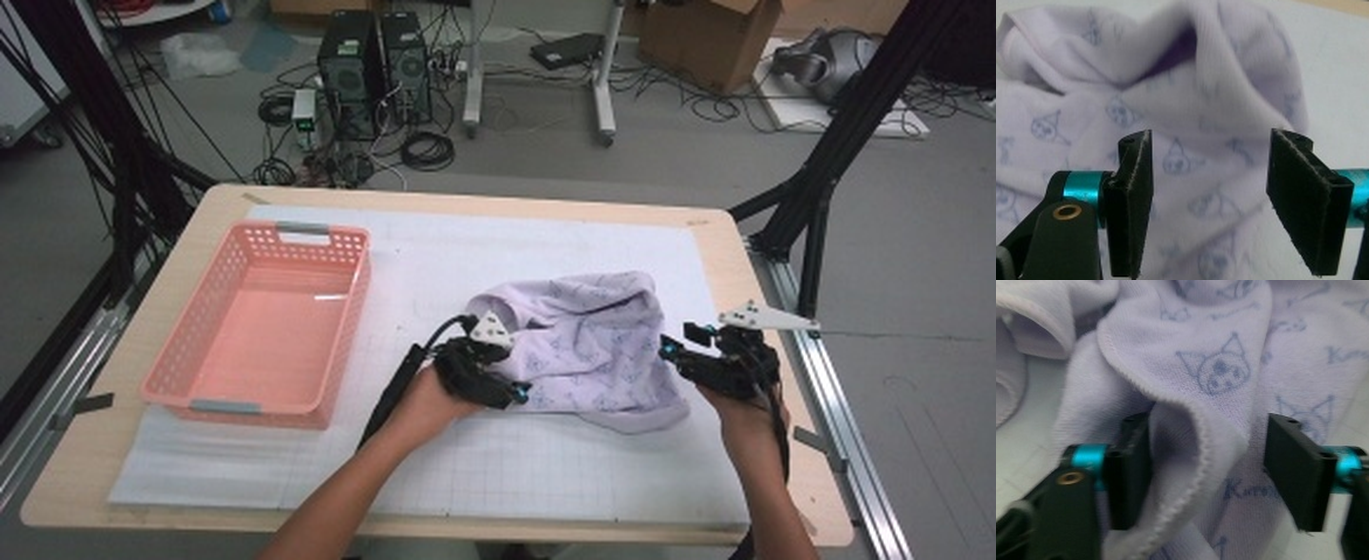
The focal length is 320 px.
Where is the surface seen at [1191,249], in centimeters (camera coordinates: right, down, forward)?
(0.5, 6.2, 18.0)

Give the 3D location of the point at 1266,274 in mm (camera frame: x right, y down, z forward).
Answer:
(46, 74, 175)

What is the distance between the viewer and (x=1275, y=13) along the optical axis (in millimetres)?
337

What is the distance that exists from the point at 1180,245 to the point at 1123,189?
119 millimetres

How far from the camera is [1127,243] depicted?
76mm

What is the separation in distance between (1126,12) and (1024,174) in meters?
0.226

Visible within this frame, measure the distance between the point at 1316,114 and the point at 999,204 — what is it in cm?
22.6

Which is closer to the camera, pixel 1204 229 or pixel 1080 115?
pixel 1204 229

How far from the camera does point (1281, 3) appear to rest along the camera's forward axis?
0.349 m

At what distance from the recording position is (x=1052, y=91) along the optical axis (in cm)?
22.8

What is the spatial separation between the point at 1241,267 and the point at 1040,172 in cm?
13.2

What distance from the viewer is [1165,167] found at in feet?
0.648

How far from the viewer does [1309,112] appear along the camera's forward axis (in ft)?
0.814

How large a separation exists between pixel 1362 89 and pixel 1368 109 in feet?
0.078

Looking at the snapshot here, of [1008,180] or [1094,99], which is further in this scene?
[1094,99]

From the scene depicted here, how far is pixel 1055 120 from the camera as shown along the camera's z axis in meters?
0.214

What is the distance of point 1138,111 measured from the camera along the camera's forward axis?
21.0 cm

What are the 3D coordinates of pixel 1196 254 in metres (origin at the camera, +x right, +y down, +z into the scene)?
(0.008, 0.065, 0.182)

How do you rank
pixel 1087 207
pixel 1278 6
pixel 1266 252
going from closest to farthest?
pixel 1087 207
pixel 1266 252
pixel 1278 6

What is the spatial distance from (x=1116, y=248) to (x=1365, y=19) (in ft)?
1.155

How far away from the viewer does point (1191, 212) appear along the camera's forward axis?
189 millimetres

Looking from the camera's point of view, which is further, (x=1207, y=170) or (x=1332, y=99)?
(x=1332, y=99)

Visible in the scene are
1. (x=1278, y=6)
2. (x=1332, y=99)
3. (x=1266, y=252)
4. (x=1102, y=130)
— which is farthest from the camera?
(x=1278, y=6)
